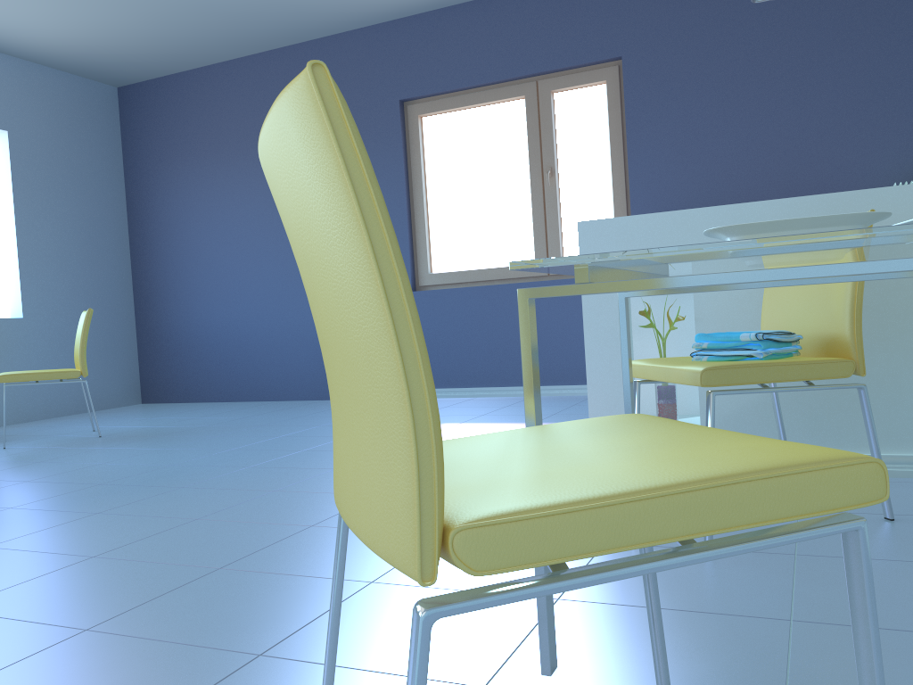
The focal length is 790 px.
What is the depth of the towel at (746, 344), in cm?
188.6
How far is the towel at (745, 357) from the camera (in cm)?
188.9
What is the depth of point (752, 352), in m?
1.872
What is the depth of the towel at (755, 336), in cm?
188.4
